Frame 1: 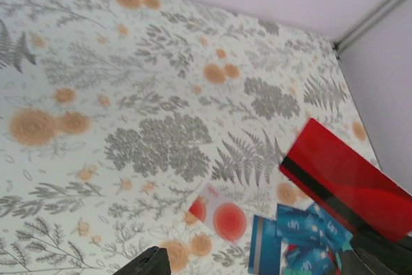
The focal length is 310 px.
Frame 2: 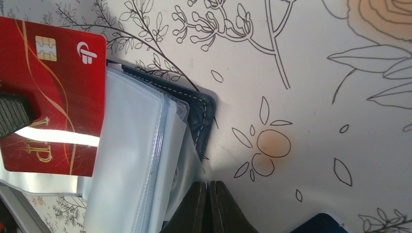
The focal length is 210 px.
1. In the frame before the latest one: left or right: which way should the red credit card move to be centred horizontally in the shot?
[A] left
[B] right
[A]
